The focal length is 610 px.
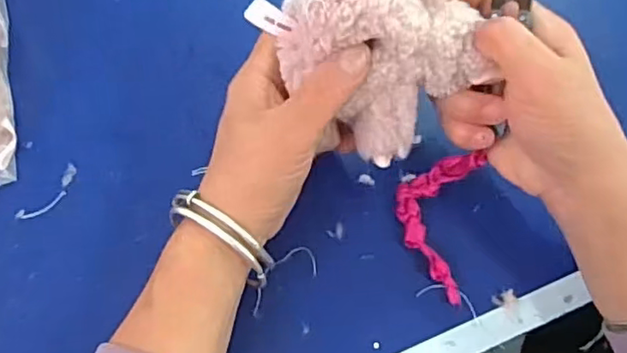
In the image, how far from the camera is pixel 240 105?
329mm

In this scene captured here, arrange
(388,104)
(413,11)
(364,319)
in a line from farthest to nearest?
(364,319)
(388,104)
(413,11)

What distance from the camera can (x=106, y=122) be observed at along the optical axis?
0.412 meters

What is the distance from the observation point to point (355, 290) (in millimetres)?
368

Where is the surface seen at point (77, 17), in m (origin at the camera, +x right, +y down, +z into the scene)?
(-0.175, -0.118, 0.452)

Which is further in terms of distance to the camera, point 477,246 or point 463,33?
point 477,246

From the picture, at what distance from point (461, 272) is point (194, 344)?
167 mm

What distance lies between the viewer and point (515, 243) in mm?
382

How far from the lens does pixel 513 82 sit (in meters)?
0.305

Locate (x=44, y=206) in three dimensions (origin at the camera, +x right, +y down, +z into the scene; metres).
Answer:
(-0.170, 0.019, 0.386)

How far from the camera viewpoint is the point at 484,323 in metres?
0.361

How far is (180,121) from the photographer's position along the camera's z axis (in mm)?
409

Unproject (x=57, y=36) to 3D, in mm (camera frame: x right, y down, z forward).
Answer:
(-187, -102, 445)

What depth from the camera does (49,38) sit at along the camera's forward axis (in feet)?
1.453

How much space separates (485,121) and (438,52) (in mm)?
50

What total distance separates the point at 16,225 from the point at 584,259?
34.1 centimetres

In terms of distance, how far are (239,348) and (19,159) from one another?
7.50 inches

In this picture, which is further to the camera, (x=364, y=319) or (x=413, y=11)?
(x=364, y=319)

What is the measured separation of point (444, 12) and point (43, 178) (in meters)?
0.268

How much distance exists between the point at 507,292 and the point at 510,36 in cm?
15.5

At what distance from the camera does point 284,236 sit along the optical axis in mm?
377

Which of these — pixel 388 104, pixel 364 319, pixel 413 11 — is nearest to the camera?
pixel 413 11

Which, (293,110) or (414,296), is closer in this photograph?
(293,110)
